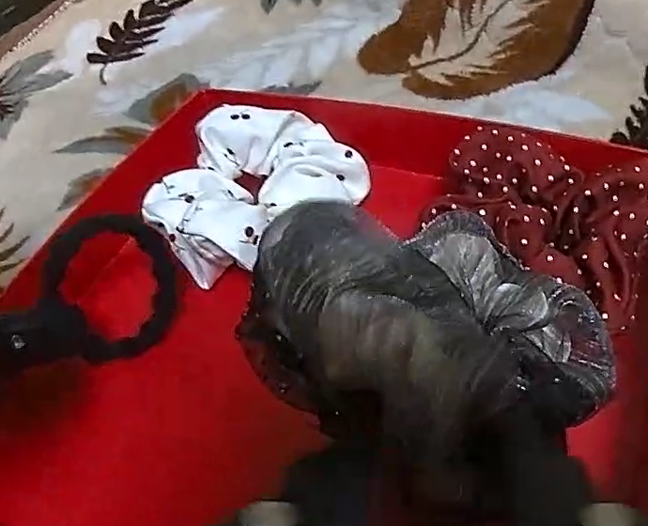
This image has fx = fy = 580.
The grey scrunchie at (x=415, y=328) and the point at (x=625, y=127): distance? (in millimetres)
220 mm
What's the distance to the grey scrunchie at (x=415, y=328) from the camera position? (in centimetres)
11.1 cm
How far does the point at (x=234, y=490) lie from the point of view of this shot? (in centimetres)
17.4 cm
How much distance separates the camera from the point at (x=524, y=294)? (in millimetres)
130 mm
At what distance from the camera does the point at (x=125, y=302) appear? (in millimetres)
239 mm
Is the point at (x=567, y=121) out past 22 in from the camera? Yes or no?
no
